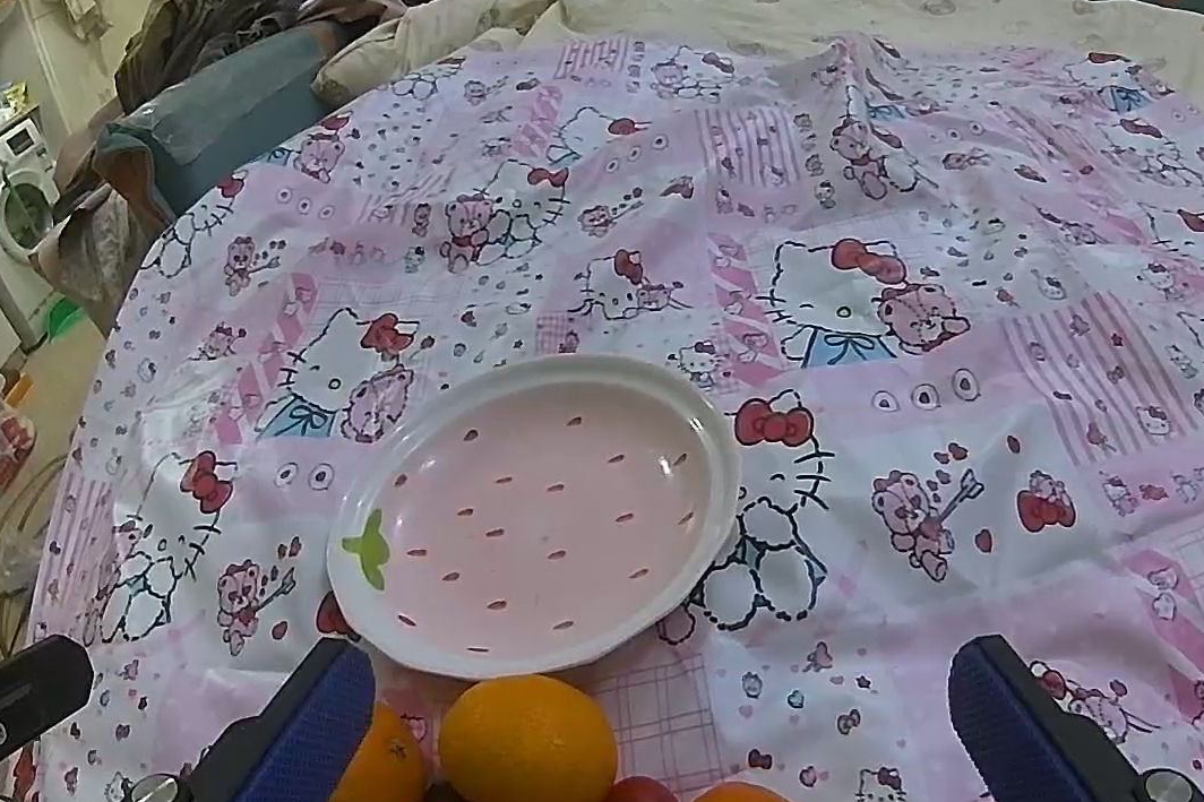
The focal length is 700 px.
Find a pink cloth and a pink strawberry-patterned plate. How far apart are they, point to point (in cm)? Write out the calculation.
Pink cloth: pixel (1031, 373), depth ≈ 33.3 cm
Pink strawberry-patterned plate: pixel (708, 419), depth ≈ 33.4 cm
Offset across the image ≈ 17.5 cm
Depth offset = 33.4 − 33.3 = 0.1 cm
Total distance = √(offset across the image² + depth offset²) = √(17.5² + 0.1²) = 17.5 cm
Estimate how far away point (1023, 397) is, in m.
0.321
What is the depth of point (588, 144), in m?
0.619
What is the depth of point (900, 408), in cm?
33.9
